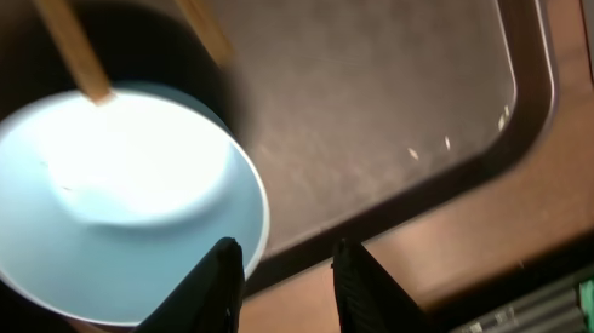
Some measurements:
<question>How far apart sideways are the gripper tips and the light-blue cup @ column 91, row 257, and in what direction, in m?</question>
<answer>Around 0.099m to the left.</answer>
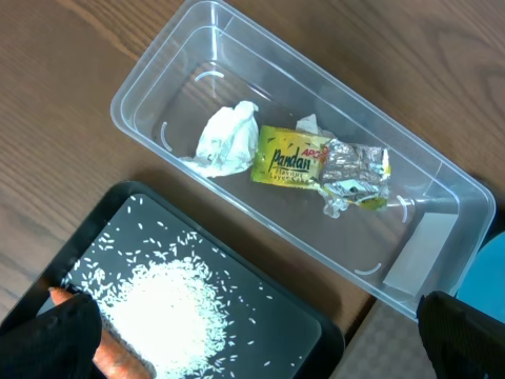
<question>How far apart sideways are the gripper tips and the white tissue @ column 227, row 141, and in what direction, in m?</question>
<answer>Around 0.028m to the left.</answer>
